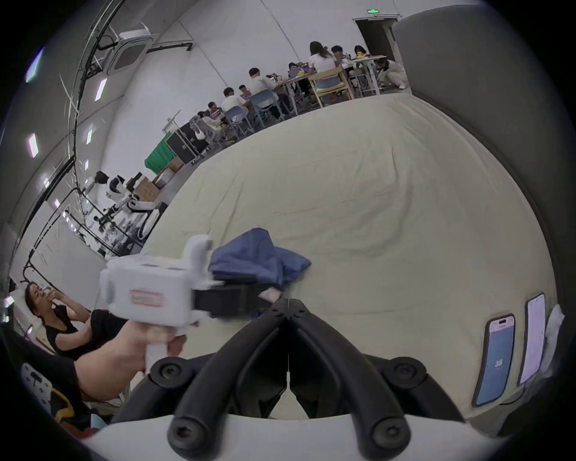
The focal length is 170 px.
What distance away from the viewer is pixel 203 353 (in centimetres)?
30.3

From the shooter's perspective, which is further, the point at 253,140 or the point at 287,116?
the point at 287,116

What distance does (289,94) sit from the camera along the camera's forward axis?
264.5 cm

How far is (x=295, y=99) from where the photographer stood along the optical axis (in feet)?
9.581

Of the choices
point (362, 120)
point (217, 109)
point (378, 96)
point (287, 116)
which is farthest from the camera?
point (217, 109)

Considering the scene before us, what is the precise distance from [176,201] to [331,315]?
1.359m

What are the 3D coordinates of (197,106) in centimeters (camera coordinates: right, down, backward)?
(-349.7, -481.7, -484.7)

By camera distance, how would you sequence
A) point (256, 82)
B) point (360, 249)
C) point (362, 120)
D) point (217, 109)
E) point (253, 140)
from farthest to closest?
point (217, 109)
point (256, 82)
point (253, 140)
point (362, 120)
point (360, 249)

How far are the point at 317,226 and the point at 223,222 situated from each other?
362 mm

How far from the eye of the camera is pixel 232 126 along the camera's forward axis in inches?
124.76

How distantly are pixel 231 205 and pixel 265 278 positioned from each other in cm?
44.4

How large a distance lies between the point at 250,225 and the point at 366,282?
0.357 metres

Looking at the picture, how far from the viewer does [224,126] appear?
3326mm

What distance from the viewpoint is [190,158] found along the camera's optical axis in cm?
459.8

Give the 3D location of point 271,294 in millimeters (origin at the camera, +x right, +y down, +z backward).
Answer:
(-24, 90, -231)

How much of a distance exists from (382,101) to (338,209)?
88.1 cm

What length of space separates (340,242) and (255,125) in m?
4.117

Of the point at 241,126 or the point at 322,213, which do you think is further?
the point at 241,126

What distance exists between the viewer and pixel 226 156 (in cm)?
119.3

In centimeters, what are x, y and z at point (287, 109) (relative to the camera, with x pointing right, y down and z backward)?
(-0.7, -240.3, -285.3)

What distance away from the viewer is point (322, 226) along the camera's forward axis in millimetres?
382

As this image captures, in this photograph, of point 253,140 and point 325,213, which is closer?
point 325,213

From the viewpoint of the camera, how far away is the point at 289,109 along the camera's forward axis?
287.7 centimetres
